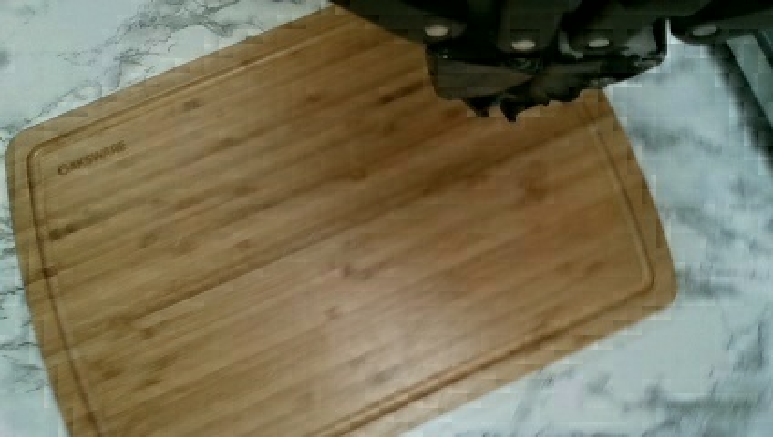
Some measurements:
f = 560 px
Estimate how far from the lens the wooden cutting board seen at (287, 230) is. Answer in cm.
39.0 cm.
